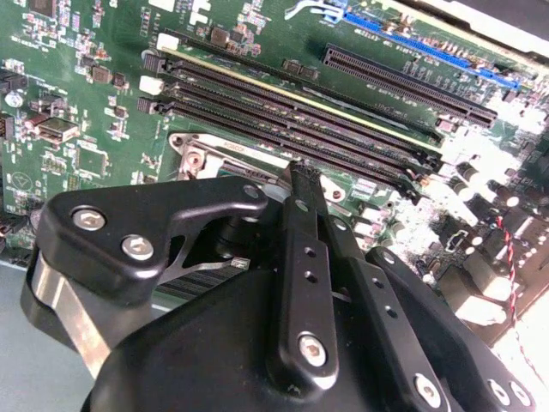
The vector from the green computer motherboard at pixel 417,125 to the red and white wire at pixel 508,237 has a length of 8 cm.
